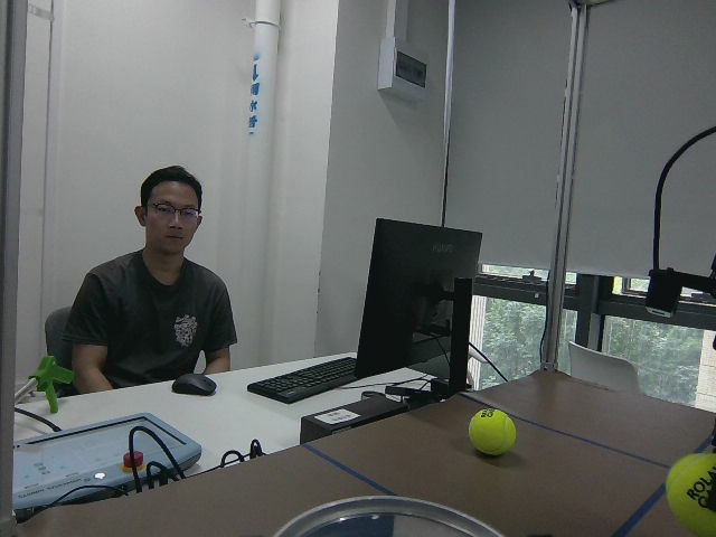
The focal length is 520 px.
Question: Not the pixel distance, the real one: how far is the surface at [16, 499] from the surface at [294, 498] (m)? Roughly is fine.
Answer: 0.39 metres

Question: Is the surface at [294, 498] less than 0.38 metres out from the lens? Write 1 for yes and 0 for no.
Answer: 0

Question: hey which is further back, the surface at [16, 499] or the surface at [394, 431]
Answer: the surface at [394, 431]

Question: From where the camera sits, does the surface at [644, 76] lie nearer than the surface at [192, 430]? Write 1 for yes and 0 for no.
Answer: 0

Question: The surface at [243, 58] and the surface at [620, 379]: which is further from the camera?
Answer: the surface at [243, 58]

